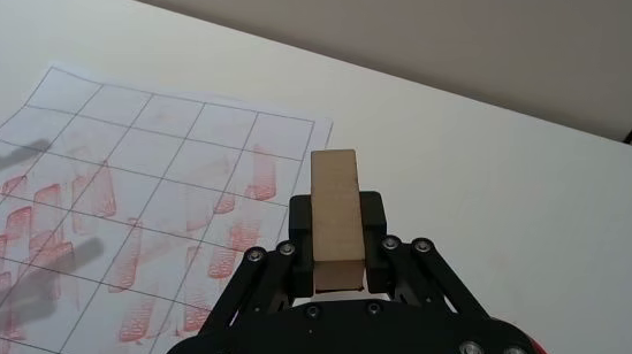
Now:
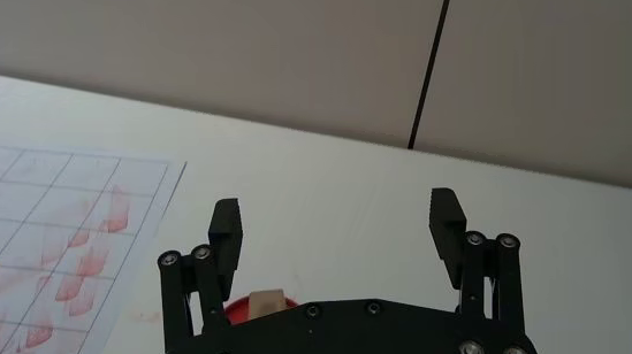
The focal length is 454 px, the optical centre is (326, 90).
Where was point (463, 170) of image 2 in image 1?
out of view
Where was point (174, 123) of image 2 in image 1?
[316, 73]
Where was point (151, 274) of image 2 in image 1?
hidden
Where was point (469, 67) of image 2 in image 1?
out of view
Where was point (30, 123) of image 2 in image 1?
[158, 62]
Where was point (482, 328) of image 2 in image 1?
on the gripper
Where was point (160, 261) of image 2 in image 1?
on the gripper
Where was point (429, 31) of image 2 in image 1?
out of view
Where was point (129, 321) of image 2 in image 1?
hidden
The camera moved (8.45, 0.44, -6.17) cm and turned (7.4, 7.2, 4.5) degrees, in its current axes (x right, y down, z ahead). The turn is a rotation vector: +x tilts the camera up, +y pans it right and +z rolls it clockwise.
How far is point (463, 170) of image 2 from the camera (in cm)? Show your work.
Match in image 1: out of view, so can't triangulate
Depth ≈ 39.9 cm
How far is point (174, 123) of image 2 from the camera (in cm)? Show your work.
Match in image 1: (316, 73)
Lens distortion: small
Corrected for the turn = (316, 73) rotated by (-7.4, -7.2, -4.5) degrees = (259, 135)
Parallax in x = 259 - 174 = 85 px
Pixels from centre = 259 - 326 = -67 px
Depth = (focal length * move right - pixels from centre * move ahead) / parallax = (454 * 8.45 - (-67) * (-6.17)) / 85 = (3836.3 - 413.39) / 85 = 3422.91 / 85 = 40.3 cm
